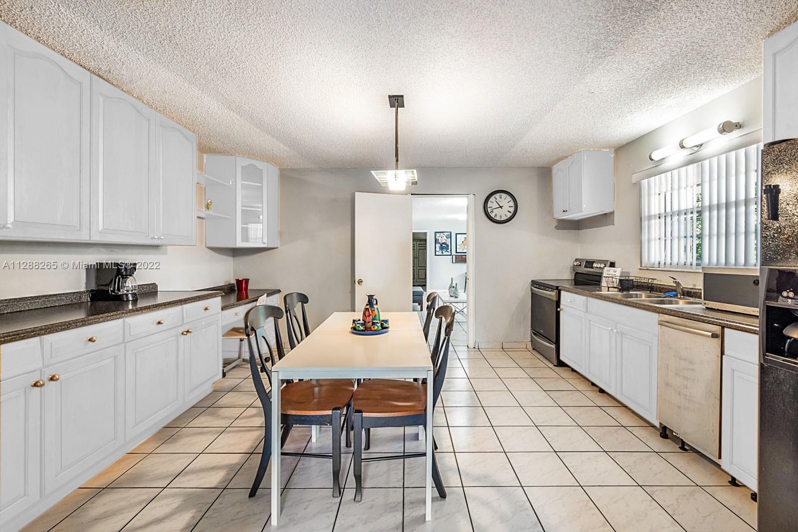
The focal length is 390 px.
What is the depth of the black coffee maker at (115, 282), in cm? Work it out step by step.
Opposite edges: (89, 289), (137, 289)
Real size: about 33.1 cm
Apparent size = 137 - 89 = 48 px
Depth = focal length * real size / apparent size = 390 * 33.1 / 48 = 268.9 cm
